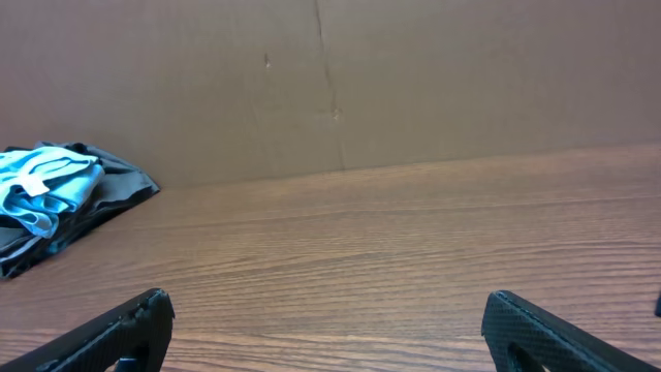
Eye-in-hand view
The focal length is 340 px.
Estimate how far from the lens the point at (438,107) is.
Depth: 561 millimetres.

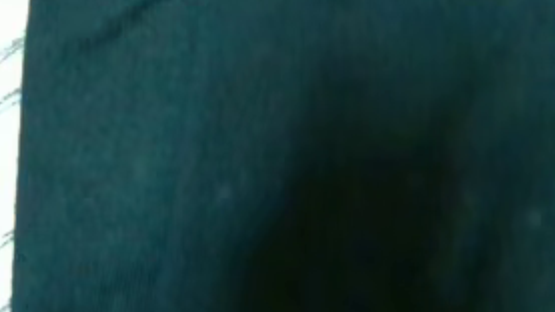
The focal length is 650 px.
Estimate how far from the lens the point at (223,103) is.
Depth: 108 millimetres.

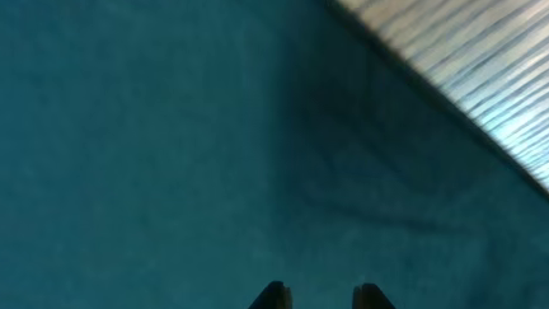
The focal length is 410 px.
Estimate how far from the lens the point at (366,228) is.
Depth: 181 millimetres.

